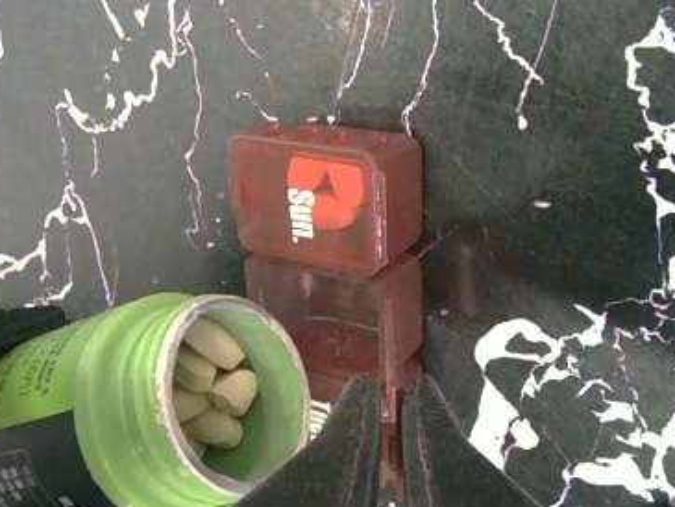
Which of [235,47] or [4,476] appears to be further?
[235,47]

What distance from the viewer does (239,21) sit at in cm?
19.7

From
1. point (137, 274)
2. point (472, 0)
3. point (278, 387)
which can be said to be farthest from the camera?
point (137, 274)

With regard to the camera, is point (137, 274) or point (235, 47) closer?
point (235, 47)

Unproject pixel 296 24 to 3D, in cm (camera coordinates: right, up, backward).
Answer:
(-0.9, 5.2, -18.8)

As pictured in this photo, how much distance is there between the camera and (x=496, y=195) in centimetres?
17.4

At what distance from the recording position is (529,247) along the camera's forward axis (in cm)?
17.4

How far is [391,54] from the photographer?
17.7cm

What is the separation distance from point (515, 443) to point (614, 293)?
0.166 feet

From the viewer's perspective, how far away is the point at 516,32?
0.159 m

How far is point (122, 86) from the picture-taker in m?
0.228

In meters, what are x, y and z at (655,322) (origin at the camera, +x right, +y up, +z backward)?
(0.067, -0.015, -0.163)

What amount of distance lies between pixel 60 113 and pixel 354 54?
0.107 metres

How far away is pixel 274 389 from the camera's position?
183mm

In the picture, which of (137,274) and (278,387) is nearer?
(278,387)

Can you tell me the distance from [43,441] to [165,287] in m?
0.089

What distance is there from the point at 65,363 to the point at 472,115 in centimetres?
9.8

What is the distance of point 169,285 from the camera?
0.812 feet

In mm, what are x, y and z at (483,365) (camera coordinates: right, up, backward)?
(36, -27, -192)

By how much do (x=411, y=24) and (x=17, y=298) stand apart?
7.62 inches

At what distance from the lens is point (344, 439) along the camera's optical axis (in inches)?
4.28

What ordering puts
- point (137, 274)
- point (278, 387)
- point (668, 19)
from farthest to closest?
point (137, 274) → point (278, 387) → point (668, 19)
